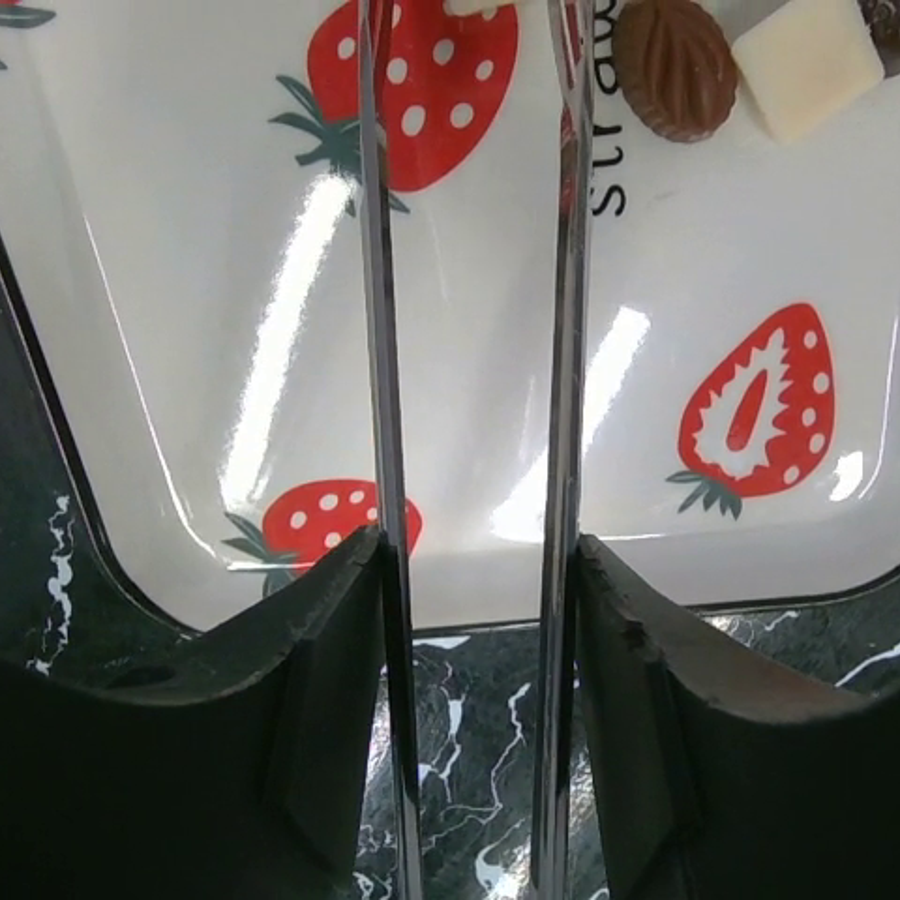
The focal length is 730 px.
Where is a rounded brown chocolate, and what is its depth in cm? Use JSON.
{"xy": [672, 57], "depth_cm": 17.0}
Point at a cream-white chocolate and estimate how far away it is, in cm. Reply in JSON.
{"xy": [807, 60], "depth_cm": 16.6}
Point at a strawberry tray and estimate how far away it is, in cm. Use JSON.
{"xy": [801, 299], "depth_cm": 20.2}
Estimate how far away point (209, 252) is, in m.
0.199
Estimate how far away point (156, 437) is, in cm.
22.0
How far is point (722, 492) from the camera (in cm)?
22.6
